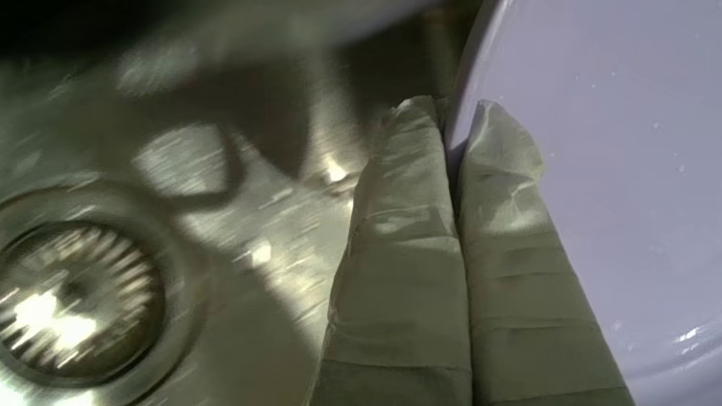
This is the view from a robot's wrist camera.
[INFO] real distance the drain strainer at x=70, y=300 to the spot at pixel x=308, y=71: 170 millimetres
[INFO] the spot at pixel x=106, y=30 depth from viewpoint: 300 millimetres
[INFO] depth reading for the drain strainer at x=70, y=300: 304 millimetres
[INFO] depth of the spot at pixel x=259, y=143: 339 millimetres
